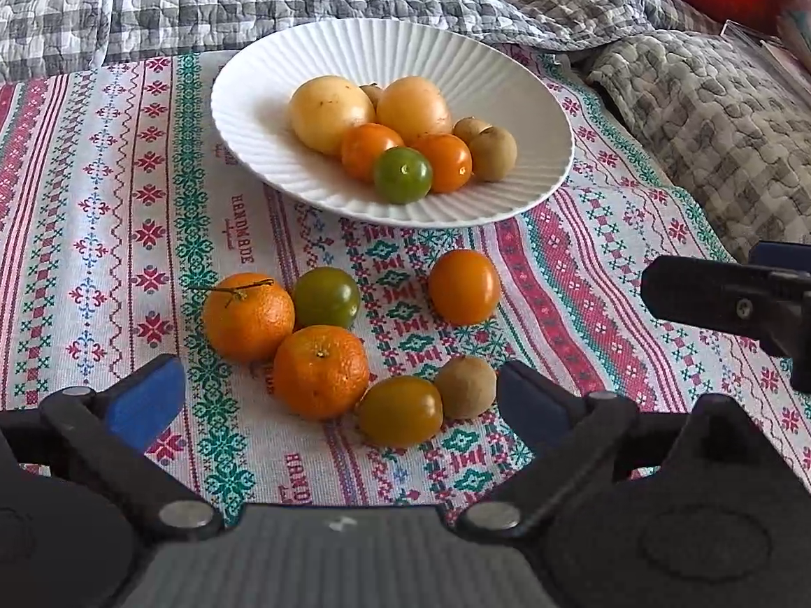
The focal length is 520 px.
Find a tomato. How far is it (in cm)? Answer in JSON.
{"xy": [451, 161], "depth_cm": 25.2}
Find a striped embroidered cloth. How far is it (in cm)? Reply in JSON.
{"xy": [16, 242], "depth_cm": 24.2}
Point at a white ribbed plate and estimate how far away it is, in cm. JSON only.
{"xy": [479, 79], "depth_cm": 33.8}
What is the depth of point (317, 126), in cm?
27.4
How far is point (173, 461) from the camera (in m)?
0.183
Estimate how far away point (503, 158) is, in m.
0.258
